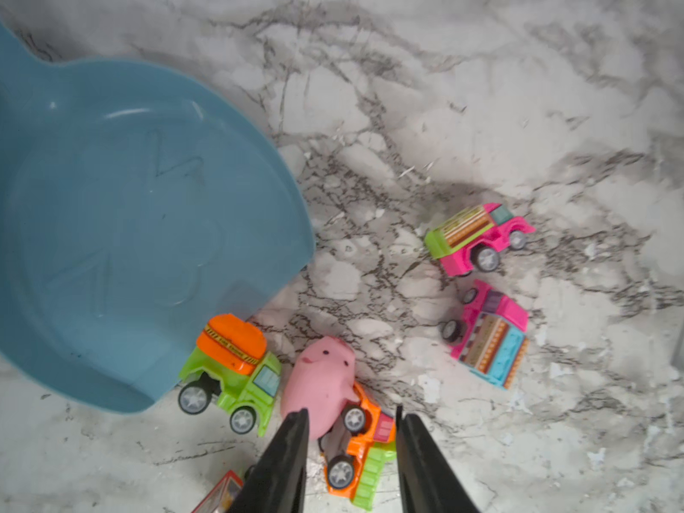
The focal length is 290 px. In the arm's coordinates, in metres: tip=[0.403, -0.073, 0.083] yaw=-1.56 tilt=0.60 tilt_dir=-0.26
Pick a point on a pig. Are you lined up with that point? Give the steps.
Pig: at (318, 390)
Where the gripper would land if lowered straight down: (333, 383)
Error right in the image ≈ -0.007 m
Error up in the image ≈ -0.003 m
Image right, in the arm's axes = (cos(yaw), sin(yaw)) = (cos(-1.56), sin(-1.56)) = (0.011, -1.000)
Image up, in the arm's axes = (-sin(yaw), cos(yaw)) = (1.000, 0.011)
Move = error right × image right + error up × image up = -0.007 × (0.011, -1.000) + (-0.003) × (1.000, 0.011) = (-0.003, 0.007) m
New position = tip + move = (0.403, -0.073) + (-0.003, 0.007) = (0.400, -0.066) m
Length of the move = √((-0.003)² + 0.007²) = 0.008 m
Lined up (within 0.02 m)? 0.008 < 0.02, so yes
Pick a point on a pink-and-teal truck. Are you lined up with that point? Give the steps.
Pink-and-teal truck: at (467, 243)
Where the gripper would land if lowered straight down: (333, 383)
Error right in the image ≈ 0.071 m
Error up in the image ≈ 0.066 m
Image right, in the arm's axes = (cos(yaw), sin(yaw)) = (cos(-1.56), sin(-1.56)) = (0.011, -1.000)
Image up, in the arm's axes = (-sin(yaw), cos(yaw)) = (1.000, 0.011)
Move = error right × image right + error up × image up = 0.071 × (0.011, -1.000) + 0.066 × (1.000, 0.011) = (0.067, -0.070) m
New position = tip + move = (0.403, -0.073) + (0.067, -0.070) = (0.470, -0.143) m
Length of the move = √(0.067² + (-0.070)²) = 0.097 m
Lined up (within 0.02 m)? 0.097 ≥ 0.02, so no
